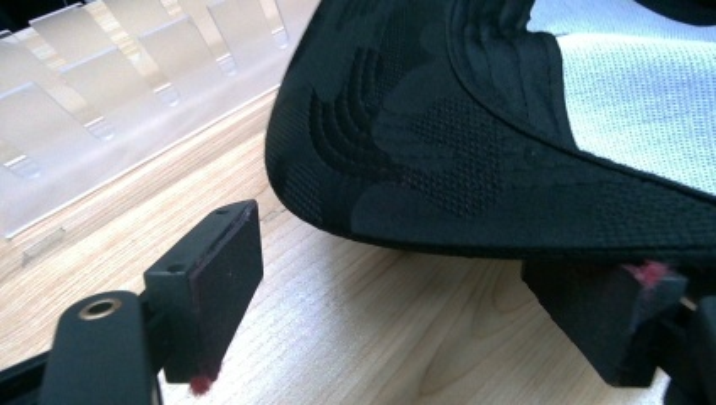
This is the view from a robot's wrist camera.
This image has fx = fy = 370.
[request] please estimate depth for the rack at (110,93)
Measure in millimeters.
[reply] 185
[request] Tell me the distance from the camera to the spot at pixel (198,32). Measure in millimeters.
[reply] 195
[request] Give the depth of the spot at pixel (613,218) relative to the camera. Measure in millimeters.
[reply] 61
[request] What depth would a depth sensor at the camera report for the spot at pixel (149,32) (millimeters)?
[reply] 181
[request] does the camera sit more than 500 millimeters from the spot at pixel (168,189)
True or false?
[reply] False
